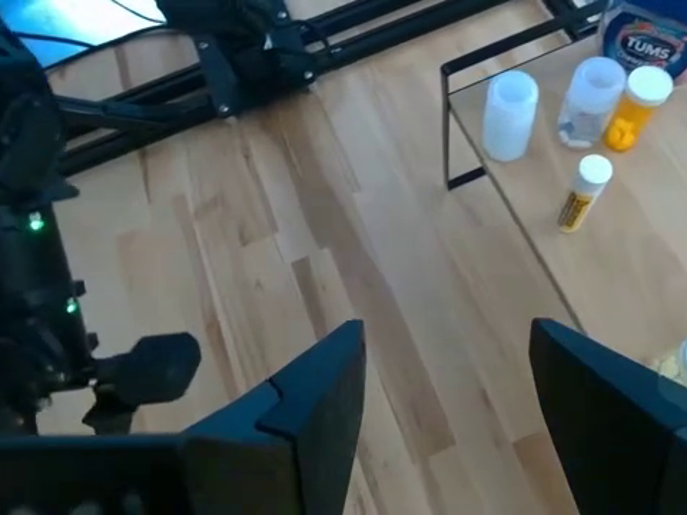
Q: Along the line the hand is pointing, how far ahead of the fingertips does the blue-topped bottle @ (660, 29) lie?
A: approximately 23.6 centimeters
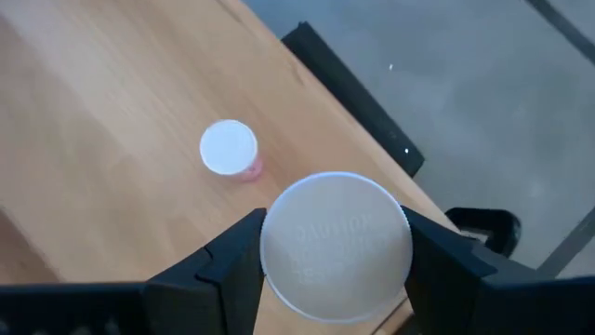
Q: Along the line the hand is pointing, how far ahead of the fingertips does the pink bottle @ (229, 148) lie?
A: approximately 3.8 centimeters
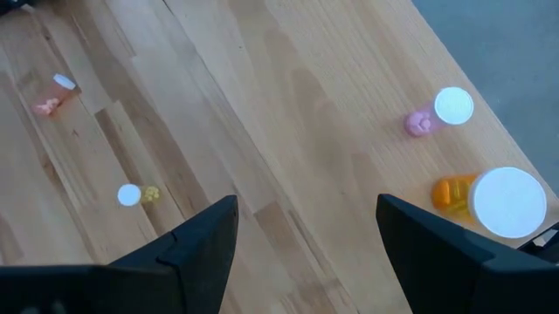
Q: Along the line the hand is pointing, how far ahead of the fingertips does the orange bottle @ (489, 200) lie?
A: approximately 6.5 centimeters
